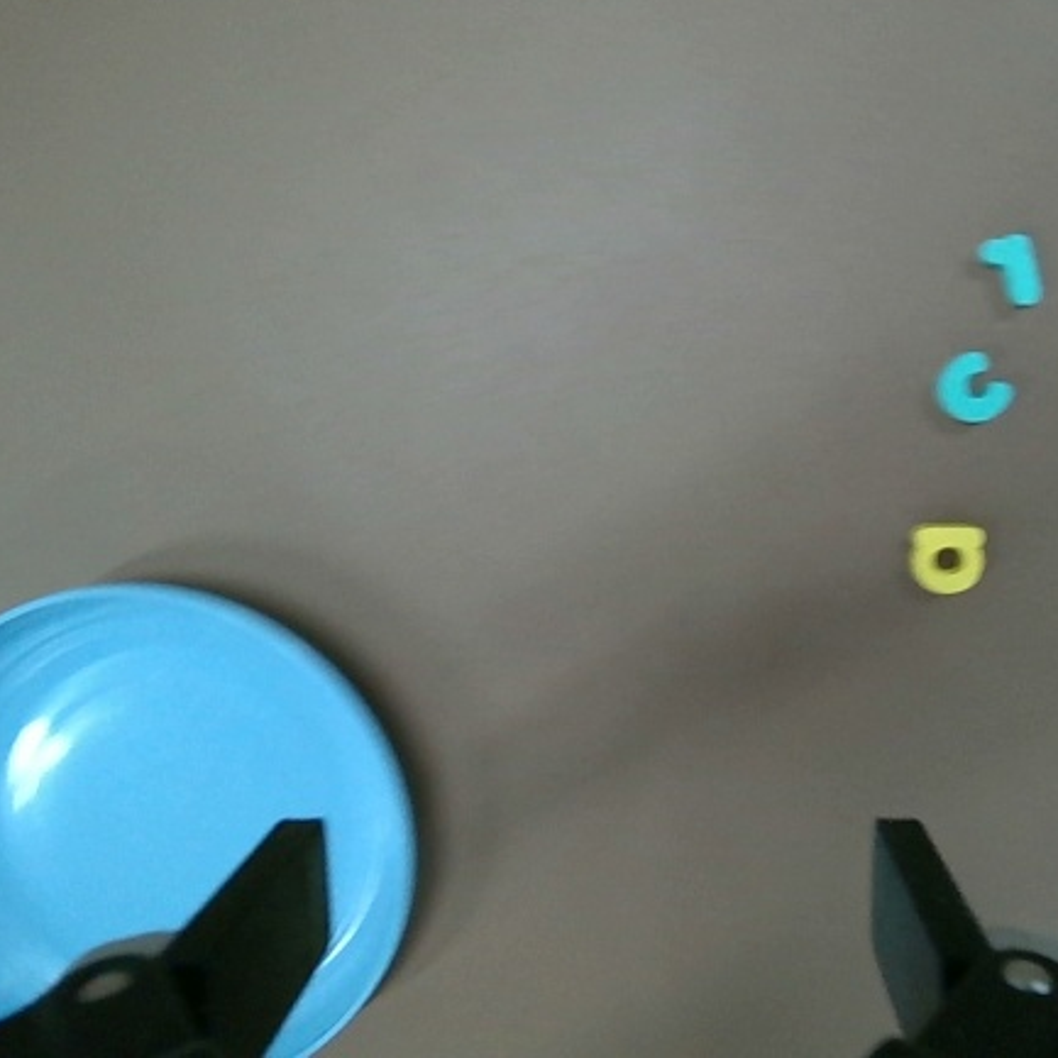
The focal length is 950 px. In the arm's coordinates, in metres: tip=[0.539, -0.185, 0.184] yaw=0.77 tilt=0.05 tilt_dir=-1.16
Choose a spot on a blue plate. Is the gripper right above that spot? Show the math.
Blue plate: at (108, 741)
Spot straight below the gripper: (644, 578)
Error right in the picture ≈ -0.204 m
Error up in the picture ≈ -0.057 m
Picture right, in the arm's axes = (cos(yaw), sin(yaw)) = (cos(0.77), sin(0.77)) = (0.718, 0.696)
Picture up, in the arm's axes = (-sin(yaw), cos(yaw)) = (-0.696, 0.718)
Move = error right · picture right + error up · picture up = -0.204 · (0.718, 0.696) + (-0.057) · (-0.696, 0.718) = (-0.107, -0.183) m
New position = tip + move = (0.539, -0.185) + (-0.107, -0.183) = (0.432, -0.368) m
Length of the move = √((-0.107)² + (-0.183)²) = 0.212 m
Lined up (within 0.02 m)? 0.212 ≥ 0.02, so no
